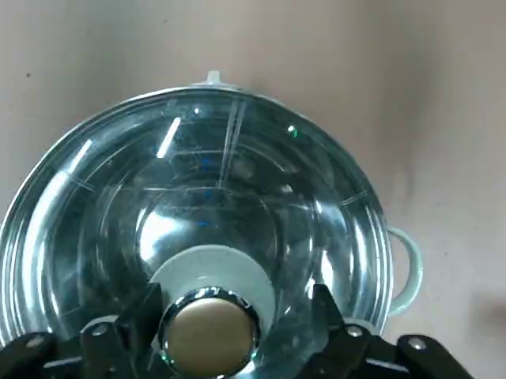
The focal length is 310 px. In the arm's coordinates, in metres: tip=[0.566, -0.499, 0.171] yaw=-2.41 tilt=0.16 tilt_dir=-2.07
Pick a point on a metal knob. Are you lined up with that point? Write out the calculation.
Metal knob: pixel (210, 332)
Going straight down, the gripper lands at: (238, 293)
Error right in the picture: about -0.013 m
Error up in the picture: about -0.007 m
Picture right, in the arm's axes = (cos(yaw), sin(yaw)) = (cos(-2.41), sin(-2.41)) = (-0.744, -0.668)
Picture up, in the arm's axes = (-sin(yaw), cos(yaw)) = (0.668, -0.744)
Move = error right * picture right + error up * picture up = -0.013 * (-0.744, -0.668) + (-0.007) * (0.668, -0.744) = (0.005, 0.014) m
Goal = tip + move = (0.566, -0.499) + (0.005, 0.014) = (0.571, -0.485) m
Distance to move = sqrt(0.005^2 + 0.014^2) = 0.015 m
Lined up (within 0.02 m)? 0.015 < 0.02, so yes
